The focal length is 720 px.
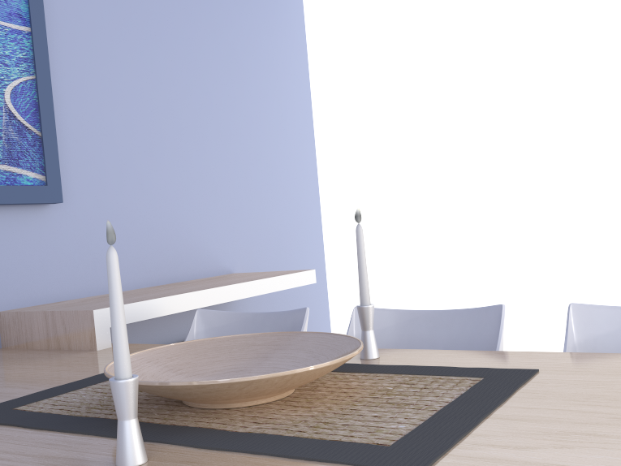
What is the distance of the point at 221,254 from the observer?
340 centimetres

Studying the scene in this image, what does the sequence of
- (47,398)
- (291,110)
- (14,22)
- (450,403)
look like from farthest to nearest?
(291,110), (14,22), (47,398), (450,403)

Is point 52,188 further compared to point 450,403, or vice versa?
point 52,188

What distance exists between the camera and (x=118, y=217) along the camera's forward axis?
9.36 feet

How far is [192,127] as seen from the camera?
129 inches

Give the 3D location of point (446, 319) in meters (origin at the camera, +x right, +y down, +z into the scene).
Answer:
(0.37, 0.24, 1.98)

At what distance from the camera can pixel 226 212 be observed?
3.45m

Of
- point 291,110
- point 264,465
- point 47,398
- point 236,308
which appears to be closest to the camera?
point 264,465

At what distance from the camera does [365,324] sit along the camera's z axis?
164 cm

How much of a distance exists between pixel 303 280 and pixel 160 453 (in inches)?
82.8

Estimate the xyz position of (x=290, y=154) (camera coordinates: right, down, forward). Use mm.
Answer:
(-113, -431, 3979)

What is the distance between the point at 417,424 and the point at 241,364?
532mm

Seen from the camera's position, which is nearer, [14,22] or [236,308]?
[14,22]

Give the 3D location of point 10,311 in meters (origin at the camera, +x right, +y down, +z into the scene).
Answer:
(-0.99, 0.26, 2.34)

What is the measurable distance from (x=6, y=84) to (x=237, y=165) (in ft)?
4.44

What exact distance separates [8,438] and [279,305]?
8.58 feet

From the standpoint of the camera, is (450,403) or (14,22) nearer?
(450,403)

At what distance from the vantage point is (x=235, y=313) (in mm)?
2353

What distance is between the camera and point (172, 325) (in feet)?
10.1

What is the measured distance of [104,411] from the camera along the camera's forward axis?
52.5 inches

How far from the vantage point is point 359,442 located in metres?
1.02

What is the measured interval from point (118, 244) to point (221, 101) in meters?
0.99

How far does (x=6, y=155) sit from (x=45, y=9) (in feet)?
2.04
